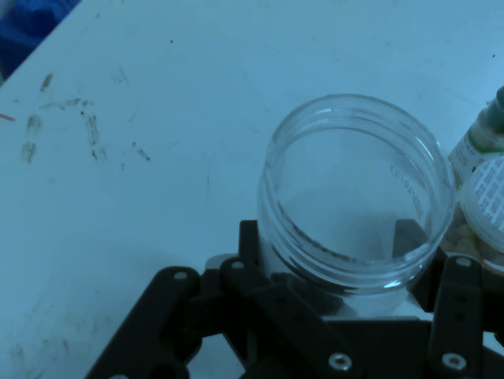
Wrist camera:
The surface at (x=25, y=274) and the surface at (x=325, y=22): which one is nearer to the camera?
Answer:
the surface at (x=25, y=274)
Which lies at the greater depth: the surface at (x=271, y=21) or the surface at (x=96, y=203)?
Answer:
the surface at (x=271, y=21)
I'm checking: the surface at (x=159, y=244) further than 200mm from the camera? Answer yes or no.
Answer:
yes
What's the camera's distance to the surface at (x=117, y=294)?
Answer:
345mm
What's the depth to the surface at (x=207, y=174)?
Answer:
413mm
